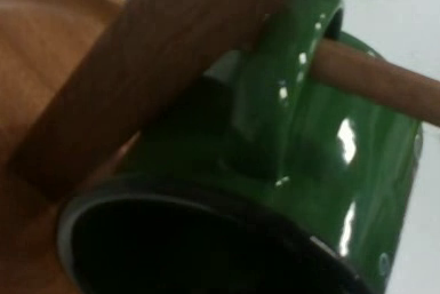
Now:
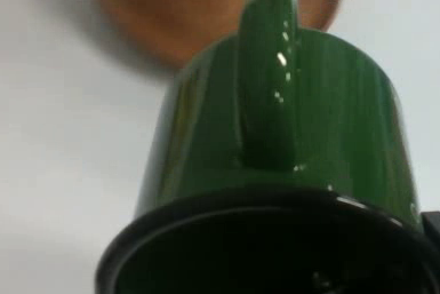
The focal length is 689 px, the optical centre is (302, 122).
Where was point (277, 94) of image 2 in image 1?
moved
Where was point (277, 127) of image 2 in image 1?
moved
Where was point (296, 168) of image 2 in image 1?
moved
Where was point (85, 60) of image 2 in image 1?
out of view
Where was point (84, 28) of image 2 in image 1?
out of view
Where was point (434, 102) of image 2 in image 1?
out of view
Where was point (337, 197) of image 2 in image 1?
moved
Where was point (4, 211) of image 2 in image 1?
out of view
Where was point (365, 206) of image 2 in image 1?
moved
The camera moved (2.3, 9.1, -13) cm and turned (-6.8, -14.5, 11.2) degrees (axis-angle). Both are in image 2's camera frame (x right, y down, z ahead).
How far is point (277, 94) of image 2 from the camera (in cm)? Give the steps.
Same point in image 1: it moved, so can't triangulate
Depth ~ 13.0 cm
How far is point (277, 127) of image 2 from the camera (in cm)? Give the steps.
Same point in image 1: it moved, so can't triangulate
Depth ~ 13.1 cm
